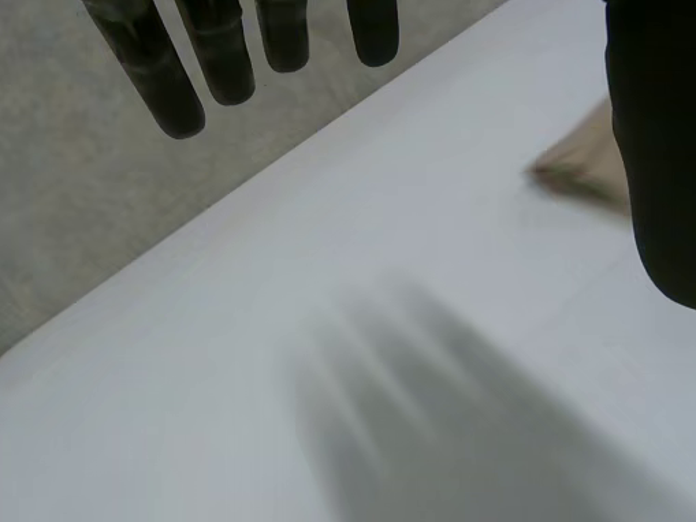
Input: how far is it the point at 353,179 to the point at 26,77
[cm]
Output: About 39.4 centimetres, straight-line.
Input: What distance separates the point at 119,174 from the camera in cm?
Output: I'd estimate 67.0 centimetres.
Input: Which object lies further away from the lens, the point at 26,77 or the point at 353,179?
Output: The point at 26,77 is further away.
Input: Give me the depth of the point at 423,77. [cm]
Output: It's 66.4 centimetres away.
